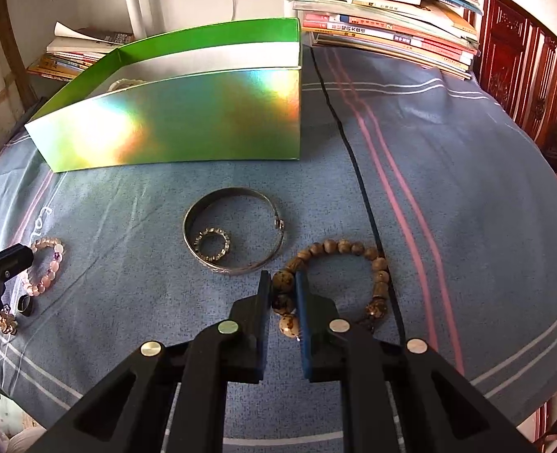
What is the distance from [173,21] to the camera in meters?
0.427

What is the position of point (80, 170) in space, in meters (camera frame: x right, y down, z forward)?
(-0.207, -0.055, 0.200)

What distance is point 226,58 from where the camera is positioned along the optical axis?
0.281m

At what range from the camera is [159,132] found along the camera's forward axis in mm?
163

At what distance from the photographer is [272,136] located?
165 millimetres

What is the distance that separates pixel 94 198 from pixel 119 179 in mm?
29

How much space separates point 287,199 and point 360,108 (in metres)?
0.139

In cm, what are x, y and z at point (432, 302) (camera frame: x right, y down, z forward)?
(8.6, 4.4, 11.9)

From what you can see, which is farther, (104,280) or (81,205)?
(81,205)

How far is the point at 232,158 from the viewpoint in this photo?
0.184 meters

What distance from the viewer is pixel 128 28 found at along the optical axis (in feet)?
1.336

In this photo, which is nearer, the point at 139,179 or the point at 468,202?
the point at 468,202

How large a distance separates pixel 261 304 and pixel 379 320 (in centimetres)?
6.5

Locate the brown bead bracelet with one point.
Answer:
[379,271]

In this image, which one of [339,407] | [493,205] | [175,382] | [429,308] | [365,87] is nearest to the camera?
[175,382]

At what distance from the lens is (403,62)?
0.919ft

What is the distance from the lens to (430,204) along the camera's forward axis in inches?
6.18

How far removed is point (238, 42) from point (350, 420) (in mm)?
367
